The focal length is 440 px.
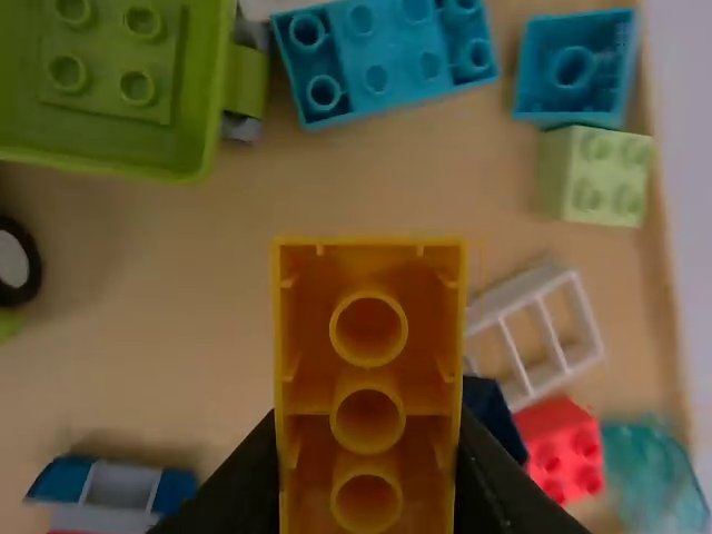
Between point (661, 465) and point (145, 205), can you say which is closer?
point (145, 205)

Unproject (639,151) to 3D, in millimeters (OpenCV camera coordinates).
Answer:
(95, -42, 150)

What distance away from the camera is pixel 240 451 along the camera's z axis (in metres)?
0.07

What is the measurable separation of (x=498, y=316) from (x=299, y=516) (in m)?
0.10

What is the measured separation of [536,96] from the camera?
148mm

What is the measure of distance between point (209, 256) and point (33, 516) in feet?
0.35

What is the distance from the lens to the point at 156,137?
12.0 cm

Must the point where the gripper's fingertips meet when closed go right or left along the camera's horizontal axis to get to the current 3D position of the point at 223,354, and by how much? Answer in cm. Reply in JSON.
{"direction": "left", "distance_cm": 5.0}

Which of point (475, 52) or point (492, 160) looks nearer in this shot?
point (475, 52)

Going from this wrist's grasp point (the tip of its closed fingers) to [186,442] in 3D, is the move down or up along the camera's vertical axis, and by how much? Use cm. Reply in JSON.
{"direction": "down", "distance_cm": 2.6}

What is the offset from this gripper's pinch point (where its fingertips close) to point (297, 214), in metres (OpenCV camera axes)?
(-0.024, -0.054, 0.054)

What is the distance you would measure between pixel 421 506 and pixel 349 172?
105 mm

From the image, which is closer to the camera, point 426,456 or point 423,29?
point 426,456

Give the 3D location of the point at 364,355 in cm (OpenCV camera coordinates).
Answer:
(0.0, 1.5, 8.0)

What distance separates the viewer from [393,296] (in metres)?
0.08

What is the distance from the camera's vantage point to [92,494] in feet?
0.43

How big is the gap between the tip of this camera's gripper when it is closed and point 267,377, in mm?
71

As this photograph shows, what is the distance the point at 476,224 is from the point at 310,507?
11.3 centimetres

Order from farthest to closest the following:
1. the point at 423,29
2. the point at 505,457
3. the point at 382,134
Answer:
the point at 382,134, the point at 423,29, the point at 505,457

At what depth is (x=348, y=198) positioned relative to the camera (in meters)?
0.15

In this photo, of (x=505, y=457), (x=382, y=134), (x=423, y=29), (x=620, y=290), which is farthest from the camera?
(x=620, y=290)

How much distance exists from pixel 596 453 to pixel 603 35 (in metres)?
0.15

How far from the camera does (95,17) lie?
109 mm

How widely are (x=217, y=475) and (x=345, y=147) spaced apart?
11.3 centimetres

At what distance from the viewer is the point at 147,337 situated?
145 mm

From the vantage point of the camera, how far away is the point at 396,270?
8.1cm

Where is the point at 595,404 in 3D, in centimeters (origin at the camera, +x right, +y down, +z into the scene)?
(10.0, 5.8, 18.7)
